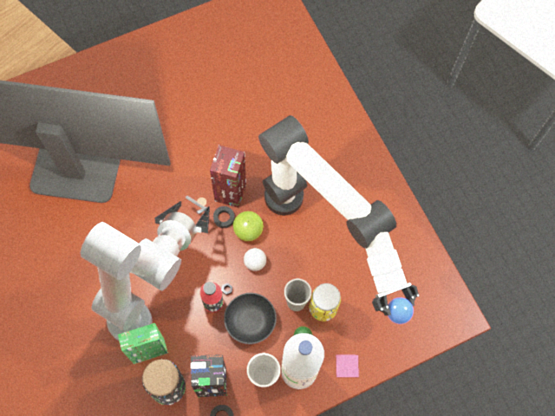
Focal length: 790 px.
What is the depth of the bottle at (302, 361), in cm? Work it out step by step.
True span ≈ 8.2 cm
Edge pixels: (283, 354), (319, 368)
Span in the image = sqrt((319 - 283)^2 + (368 - 354)^2) = 39 px
Distance from the camera = focal length * true span / span in the image = 790 * 8.2 / 39 = 166.1 cm
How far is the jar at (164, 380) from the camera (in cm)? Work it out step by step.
True span ≈ 8.3 cm
Edge pixels: (150, 395), (177, 368)
Span in the image = sqrt((177 - 150)^2 + (395 - 368)^2) = 38 px
Distance from the camera = focal length * true span / span in the image = 790 * 8.3 / 38 = 172.6 cm
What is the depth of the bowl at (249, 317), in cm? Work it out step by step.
True span ≈ 12.6 cm
Edge pixels: (231, 336), (267, 300)
Span in the image = sqrt((267 - 231)^2 + (336 - 300)^2) = 51 px
Distance from the camera = focal length * true span / span in the image = 790 * 12.6 / 51 = 195.2 cm
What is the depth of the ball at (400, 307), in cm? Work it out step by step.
True span ≈ 5.6 cm
Edge pixels: (399, 323), (401, 298)
Span in the image = sqrt((401 - 399)^2 + (323 - 298)^2) = 25 px
Distance from the camera = focal length * true span / span in the image = 790 * 5.6 / 25 = 177.0 cm
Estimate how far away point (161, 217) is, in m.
1.899
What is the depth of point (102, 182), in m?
2.087
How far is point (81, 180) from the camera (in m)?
2.088
